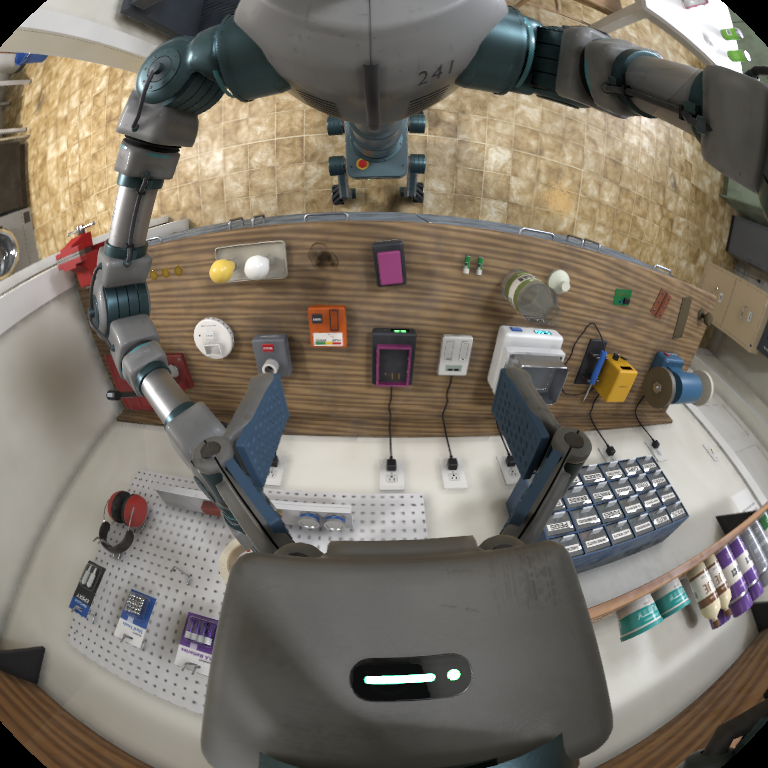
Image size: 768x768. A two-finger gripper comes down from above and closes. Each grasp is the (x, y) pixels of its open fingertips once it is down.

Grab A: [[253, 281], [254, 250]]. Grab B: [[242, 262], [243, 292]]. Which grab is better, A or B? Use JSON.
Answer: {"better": "A", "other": "misses"}

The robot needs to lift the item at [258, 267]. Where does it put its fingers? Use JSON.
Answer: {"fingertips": [[249, 253], [267, 279]]}

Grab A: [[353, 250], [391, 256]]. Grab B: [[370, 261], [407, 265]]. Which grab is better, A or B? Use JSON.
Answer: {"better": "B", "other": "finger_hits_object"}

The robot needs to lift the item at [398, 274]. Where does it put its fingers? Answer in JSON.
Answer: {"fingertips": [[370, 264], [407, 261]]}

